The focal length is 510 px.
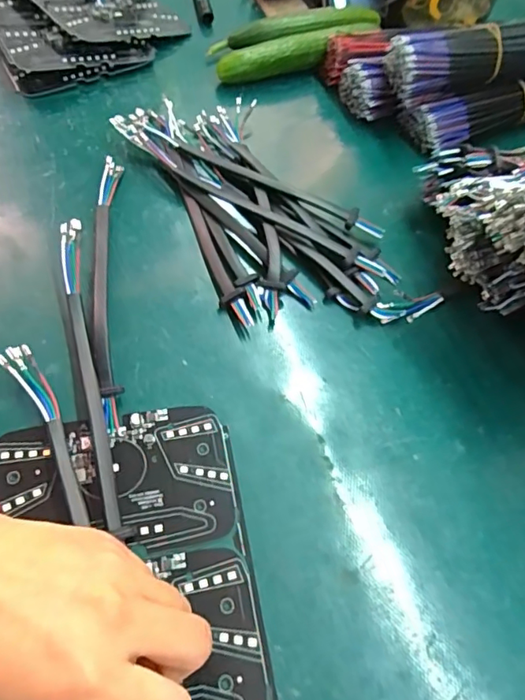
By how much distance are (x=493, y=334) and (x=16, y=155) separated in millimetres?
388

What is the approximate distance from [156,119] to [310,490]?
32.6 cm

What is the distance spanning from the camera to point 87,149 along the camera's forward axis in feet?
1.343

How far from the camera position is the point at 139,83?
18.29 inches

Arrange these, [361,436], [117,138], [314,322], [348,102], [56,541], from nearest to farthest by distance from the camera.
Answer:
[56,541]
[361,436]
[314,322]
[117,138]
[348,102]

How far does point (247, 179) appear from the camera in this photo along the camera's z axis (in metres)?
0.394

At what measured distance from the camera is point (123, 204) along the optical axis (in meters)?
0.383

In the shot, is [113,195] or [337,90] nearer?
[113,195]

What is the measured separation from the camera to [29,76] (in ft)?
1.399

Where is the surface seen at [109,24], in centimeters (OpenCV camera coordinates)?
(-14.5, -31.0, 45.7)

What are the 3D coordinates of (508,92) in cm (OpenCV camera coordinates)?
(21.1, -22.3, 44.3)

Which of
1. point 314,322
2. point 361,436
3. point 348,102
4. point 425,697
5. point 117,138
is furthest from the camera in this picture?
point 348,102

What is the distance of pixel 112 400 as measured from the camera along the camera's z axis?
11.88 inches

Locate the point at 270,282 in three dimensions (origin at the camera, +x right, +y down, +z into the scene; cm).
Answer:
(0.5, -4.7, 34.9)

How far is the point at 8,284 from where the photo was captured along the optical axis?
13.05 inches

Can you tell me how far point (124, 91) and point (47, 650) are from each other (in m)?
0.444

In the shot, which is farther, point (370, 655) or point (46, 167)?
point (46, 167)

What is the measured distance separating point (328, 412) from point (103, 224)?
207mm

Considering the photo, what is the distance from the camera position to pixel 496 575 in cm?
29.1

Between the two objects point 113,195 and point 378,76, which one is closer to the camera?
point 113,195

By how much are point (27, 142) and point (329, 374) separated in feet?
1.006

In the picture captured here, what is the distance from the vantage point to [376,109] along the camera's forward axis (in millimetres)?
446

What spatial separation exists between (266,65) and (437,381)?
0.331 meters
